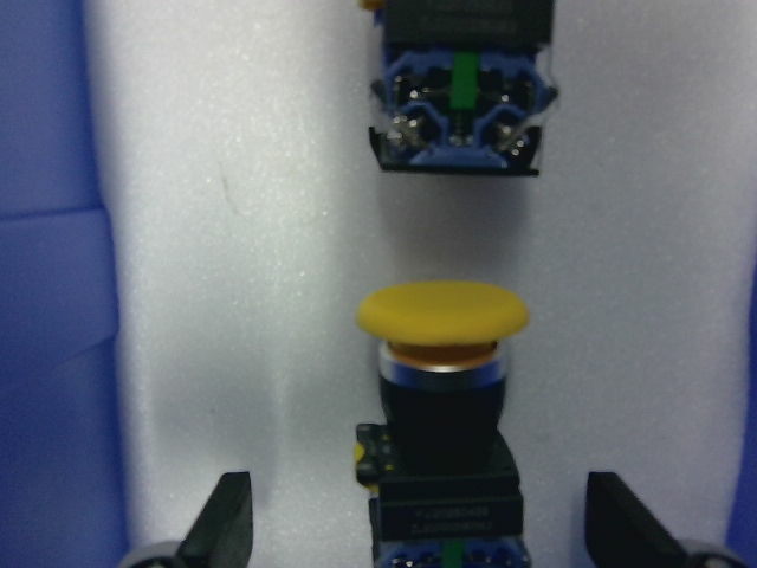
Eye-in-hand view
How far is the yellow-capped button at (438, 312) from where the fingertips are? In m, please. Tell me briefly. My estimate: 0.063 metres.
